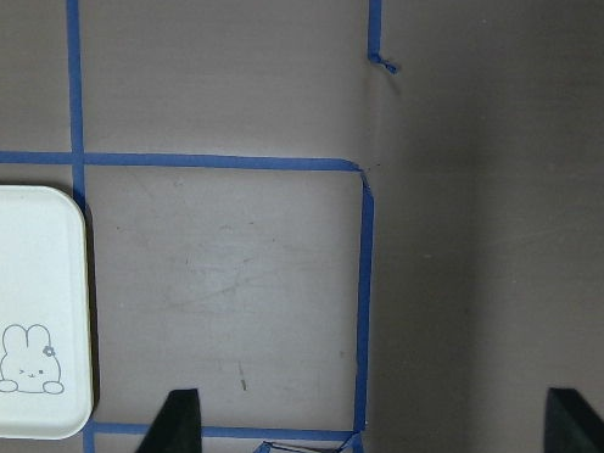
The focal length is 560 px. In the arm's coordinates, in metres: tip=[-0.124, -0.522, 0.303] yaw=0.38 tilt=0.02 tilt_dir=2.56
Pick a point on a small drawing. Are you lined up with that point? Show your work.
Small drawing: pixel (29, 364)
Going straight down, the gripper lands at: (356, 229)
Offset right in the picture ≈ -0.286 m
Offset up in the picture ≈ -0.115 m
Picture right, in the arm's axes = (cos(yaw), sin(yaw)) = (cos(0.38), sin(0.38)) = (0.929, 0.371)
Picture up, in the arm's axes = (-sin(yaw), cos(yaw)) = (-0.371, 0.929)
Move = offset right · picture right + offset up · picture up = -0.286 · (0.929, 0.371) + (-0.115) · (-0.371, 0.929) = (-0.223, -0.213) m
Goal = tip + move = (-0.124, -0.522) + (-0.223, -0.213) = (-0.347, -0.735) m
Distance to move = √((-0.223)² + (-0.213)²) = 0.308 m
Lined up (within 0.02 m)? 0.308 ≥ 0.02, so no
